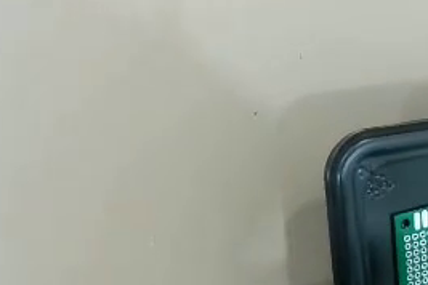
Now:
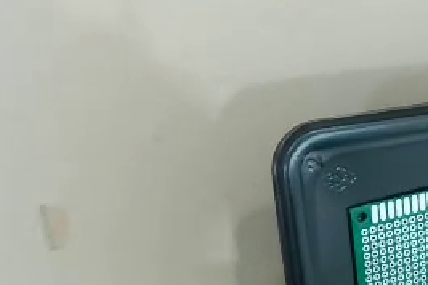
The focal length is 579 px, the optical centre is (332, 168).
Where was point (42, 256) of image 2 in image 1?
out of view
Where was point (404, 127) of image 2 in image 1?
moved
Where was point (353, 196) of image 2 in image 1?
moved
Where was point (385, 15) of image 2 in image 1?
out of view
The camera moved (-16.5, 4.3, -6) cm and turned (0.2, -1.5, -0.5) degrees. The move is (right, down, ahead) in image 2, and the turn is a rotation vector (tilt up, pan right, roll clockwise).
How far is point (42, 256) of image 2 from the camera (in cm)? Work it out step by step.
Match in image 1: out of view, so can't triangulate
Depth by eye ≈ 13.5 cm
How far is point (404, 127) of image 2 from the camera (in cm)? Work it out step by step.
Match in image 1: it moved, so can't triangulate
Depth by eye ≈ 11.9 cm
